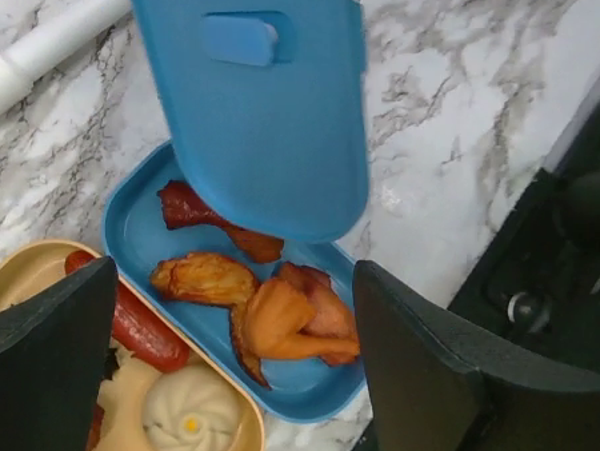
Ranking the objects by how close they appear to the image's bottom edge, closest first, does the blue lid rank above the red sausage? no
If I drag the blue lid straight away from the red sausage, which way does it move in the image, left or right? right
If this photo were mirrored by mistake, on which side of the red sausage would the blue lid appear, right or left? left
